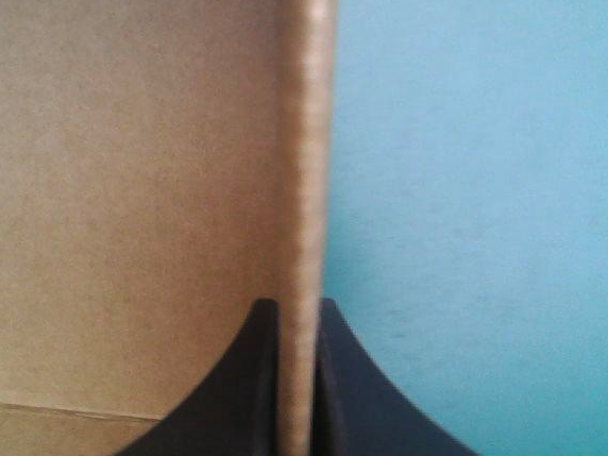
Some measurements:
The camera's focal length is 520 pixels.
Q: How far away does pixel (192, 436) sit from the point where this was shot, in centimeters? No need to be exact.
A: 7 centimeters
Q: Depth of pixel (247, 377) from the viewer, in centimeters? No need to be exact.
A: 9 centimeters
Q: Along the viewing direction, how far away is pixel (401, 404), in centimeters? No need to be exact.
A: 8 centimeters
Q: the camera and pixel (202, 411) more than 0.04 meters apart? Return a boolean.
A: true
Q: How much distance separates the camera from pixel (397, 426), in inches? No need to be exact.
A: 3 inches
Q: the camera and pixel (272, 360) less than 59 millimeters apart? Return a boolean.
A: false
